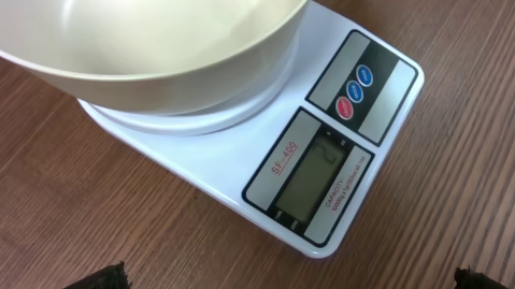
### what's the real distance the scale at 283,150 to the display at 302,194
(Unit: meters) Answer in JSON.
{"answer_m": 0.028}

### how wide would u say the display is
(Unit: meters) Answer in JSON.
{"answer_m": 0.020}

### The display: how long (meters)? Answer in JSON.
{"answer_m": 0.051}

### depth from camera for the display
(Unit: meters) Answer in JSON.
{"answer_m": 0.203}

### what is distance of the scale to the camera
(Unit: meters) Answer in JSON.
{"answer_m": 0.207}

